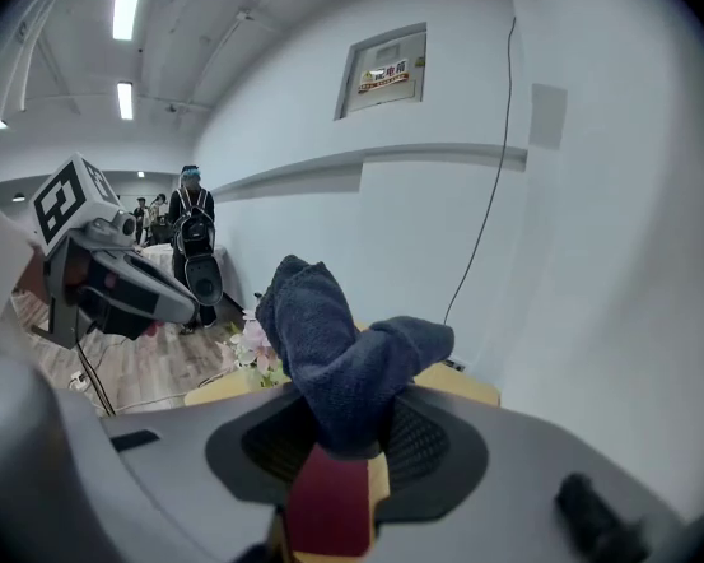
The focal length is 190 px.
For this image, determine the depth of point (335, 326).
About 9.8 cm
the depth at point (392, 412)?
About 7.9 cm
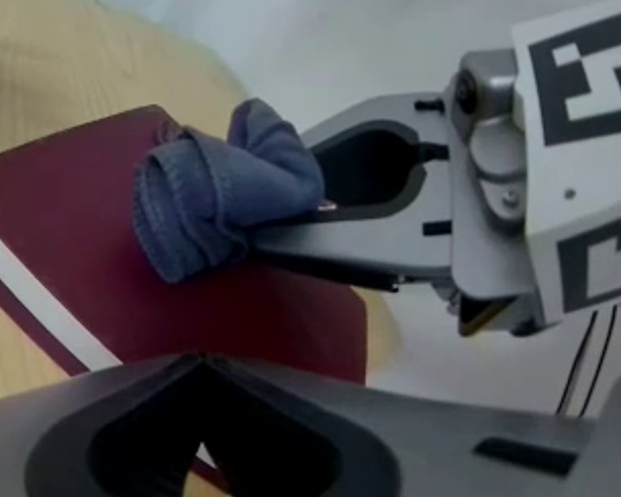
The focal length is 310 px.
For this image, determine the depth of point (90, 291).
About 9.0 cm
the depth at point (213, 113)?
About 35.0 cm
